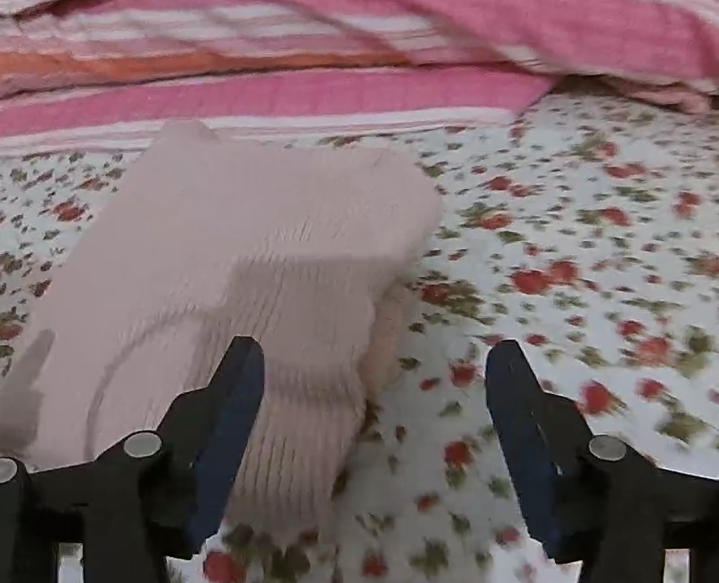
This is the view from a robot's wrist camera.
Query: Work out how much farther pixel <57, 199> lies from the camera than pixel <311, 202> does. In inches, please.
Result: 4.5 in
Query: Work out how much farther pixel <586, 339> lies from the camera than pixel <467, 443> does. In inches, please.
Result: 1.2 in
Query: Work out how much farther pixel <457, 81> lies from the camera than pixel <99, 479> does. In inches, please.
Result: 14.0 in
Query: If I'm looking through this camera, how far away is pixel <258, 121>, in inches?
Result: 17.0 in
